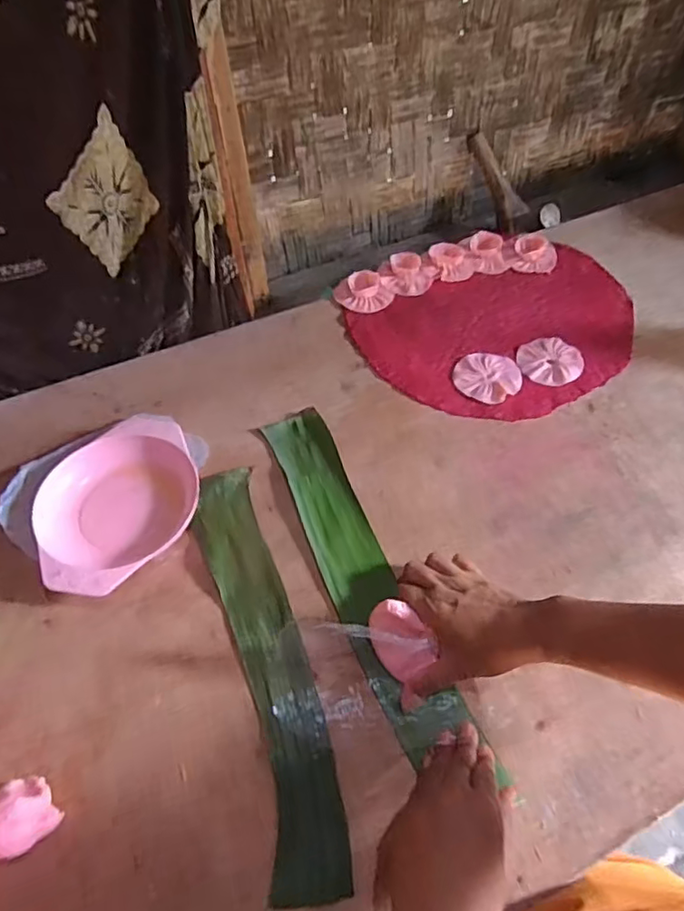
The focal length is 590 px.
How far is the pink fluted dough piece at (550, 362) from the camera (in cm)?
70.3
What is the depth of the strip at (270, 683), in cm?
50.6
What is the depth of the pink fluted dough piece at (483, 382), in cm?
68.7
